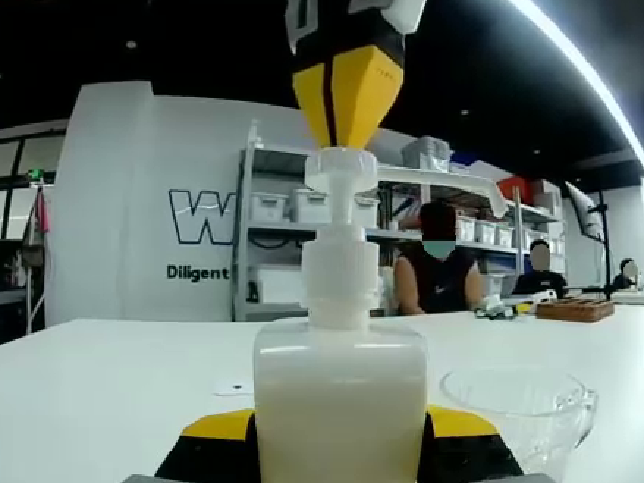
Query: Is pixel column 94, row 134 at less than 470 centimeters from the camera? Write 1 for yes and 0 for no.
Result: 1
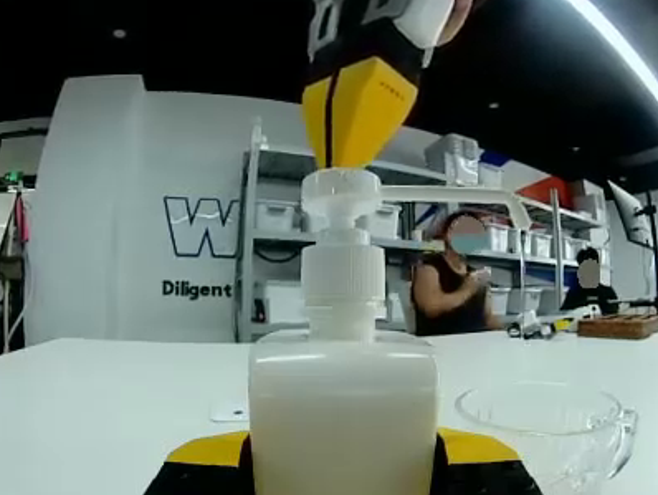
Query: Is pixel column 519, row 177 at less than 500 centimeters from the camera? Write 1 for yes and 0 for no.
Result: 1
